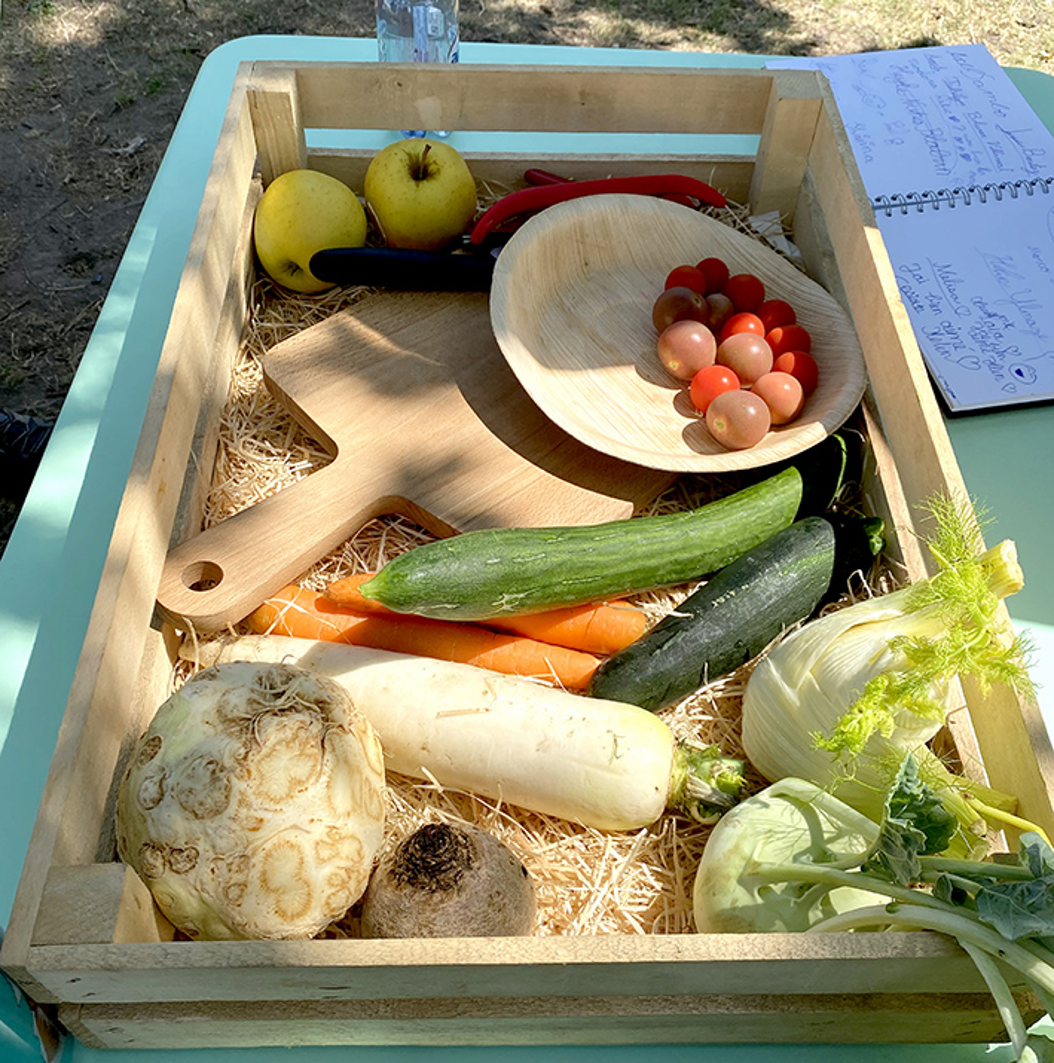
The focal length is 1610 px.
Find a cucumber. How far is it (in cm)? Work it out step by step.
Position in the image: (601, 552)
Endpoints: (369, 596), (837, 489)
Span in pixels = √((837 - 369)² + (596 - 489)²) = 480 px
Actual span ≈ 25.9 cm
Depth = focal length × actual span / span in pixels = 1610 × 25.9 / 480 = 86.9 cm
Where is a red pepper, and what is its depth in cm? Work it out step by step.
Position in the image: (587, 189)
Endpoints: (483, 213), (715, 189)
Span in pixels = √((715 - 483)² + (213 - 189)²) = 233 px
Actual span ≈ 15.5 cm
Depth = focal length × actual span / span in pixels = 1610 × 15.5 / 233 = 107.1 cm
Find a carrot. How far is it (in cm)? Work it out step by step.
Position in the image: (418, 637)
Endpoints: (254, 610), (593, 669)
Span in pixels = √((593 - 254)² + (669 - 610)²) = 344 px
Actual span ≈ 19.1 cm
Depth = focal length × actual span / span in pixels = 1610 × 19.1 / 344 = 89.4 cm
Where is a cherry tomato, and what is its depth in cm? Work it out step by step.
Position in the image: (738, 419)
Endpoints: (706, 415), (770, 422)
Span in pixels = √((770 - 706)² + (422 - 415)²) = 64 px
Actual span ≈ 3.7 cm
Depth = focal length × actual span / span in pixels = 1610 × 3.7 / 64 = 93.1 cm
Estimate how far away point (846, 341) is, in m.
0.980
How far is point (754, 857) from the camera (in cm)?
75.7
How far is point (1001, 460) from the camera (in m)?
0.985
